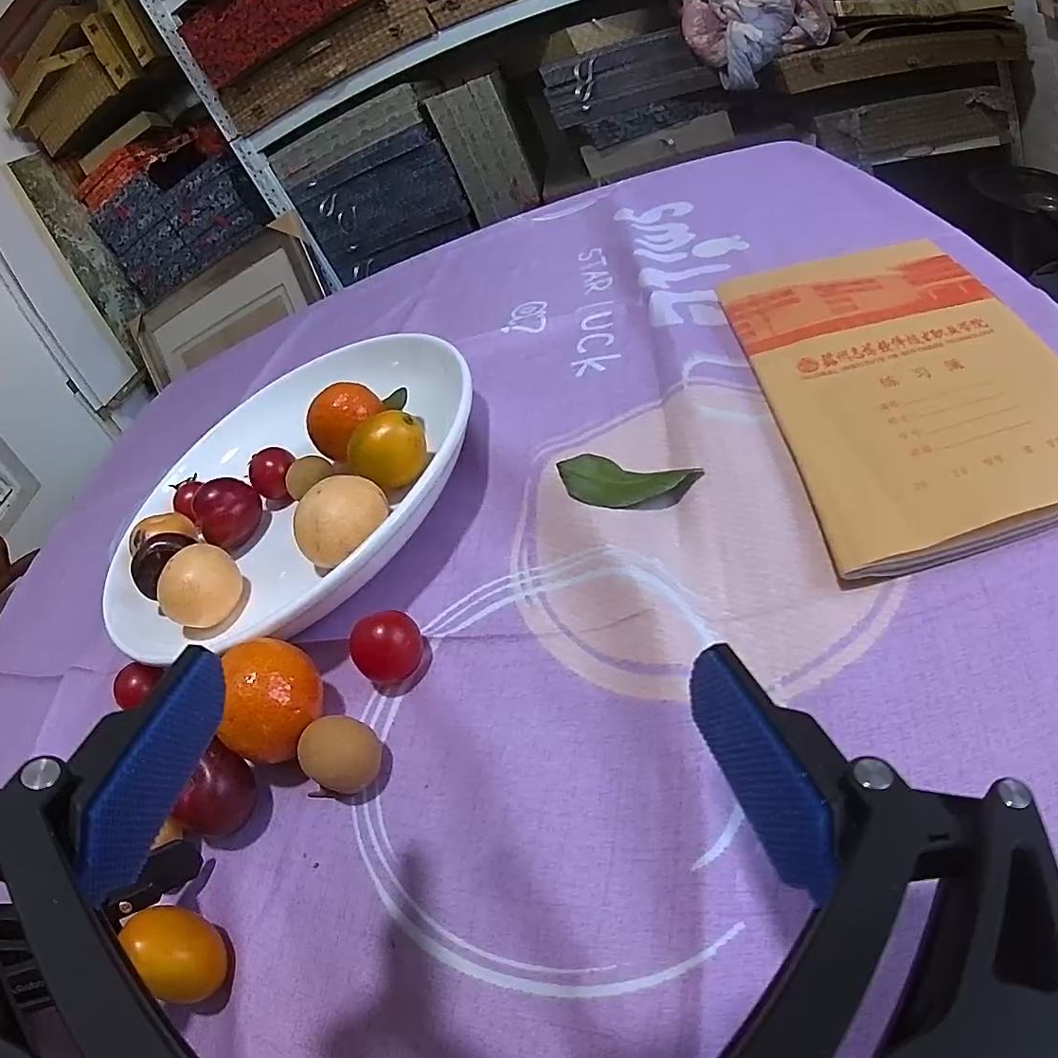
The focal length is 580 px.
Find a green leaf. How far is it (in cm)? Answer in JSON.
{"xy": [622, 481], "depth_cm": 22.8}
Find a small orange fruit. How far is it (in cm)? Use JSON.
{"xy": [174, 953], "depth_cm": 12.8}
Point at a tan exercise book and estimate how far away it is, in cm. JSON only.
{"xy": [930, 408], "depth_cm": 17.3}
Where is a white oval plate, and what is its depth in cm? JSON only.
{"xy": [438, 456], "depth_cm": 24.5}
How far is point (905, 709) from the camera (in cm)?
11.8
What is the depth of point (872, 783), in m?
0.058
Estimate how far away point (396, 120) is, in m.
1.140
